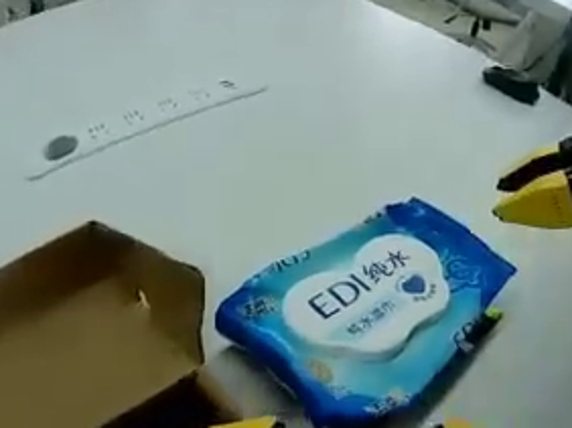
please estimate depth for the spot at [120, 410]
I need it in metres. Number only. 0.143
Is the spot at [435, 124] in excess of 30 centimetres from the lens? Yes
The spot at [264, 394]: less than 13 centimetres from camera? No
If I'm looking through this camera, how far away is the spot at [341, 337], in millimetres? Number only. 225
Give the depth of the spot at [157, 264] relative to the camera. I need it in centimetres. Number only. 19.2
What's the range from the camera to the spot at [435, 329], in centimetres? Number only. 22.9
